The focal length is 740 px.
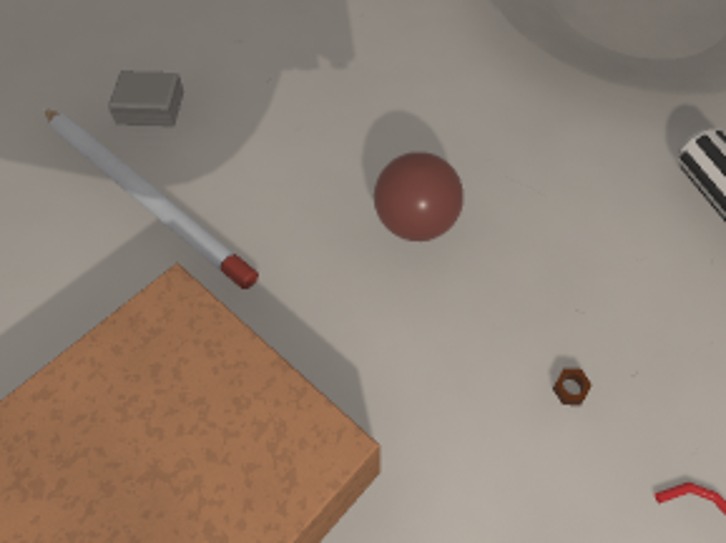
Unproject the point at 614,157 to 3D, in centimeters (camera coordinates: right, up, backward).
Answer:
(12.7, 5.7, -35.6)

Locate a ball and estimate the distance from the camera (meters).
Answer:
[418, 197], 0.304 meters

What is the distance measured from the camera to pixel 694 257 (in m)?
0.33

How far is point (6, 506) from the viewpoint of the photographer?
252mm

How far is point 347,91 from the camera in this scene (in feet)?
1.25

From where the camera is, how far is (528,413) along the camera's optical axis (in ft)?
0.97

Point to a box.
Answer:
[96,501]

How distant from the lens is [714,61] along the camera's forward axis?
1.232 ft

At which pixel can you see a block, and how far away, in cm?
(146, 99), 36.1 cm

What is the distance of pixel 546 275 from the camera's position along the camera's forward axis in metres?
0.33

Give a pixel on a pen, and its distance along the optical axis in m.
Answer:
[154,199], 0.340 m

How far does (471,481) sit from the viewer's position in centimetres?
28.3

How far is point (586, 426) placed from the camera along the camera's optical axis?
0.954 ft

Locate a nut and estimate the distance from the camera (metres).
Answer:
(576, 378), 0.297 metres

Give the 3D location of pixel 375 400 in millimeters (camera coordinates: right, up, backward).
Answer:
(6, -50, -300)
